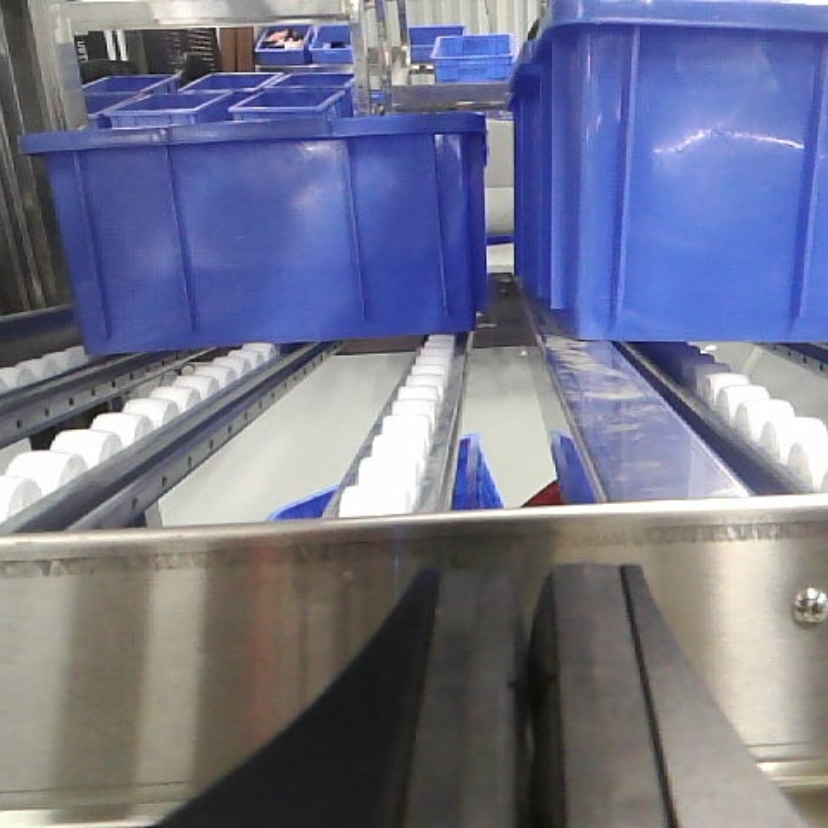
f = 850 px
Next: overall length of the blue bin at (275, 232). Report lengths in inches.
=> approximately 13 inches
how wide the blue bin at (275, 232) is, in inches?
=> approximately 7 inches
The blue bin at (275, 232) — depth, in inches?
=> approximately 26 inches
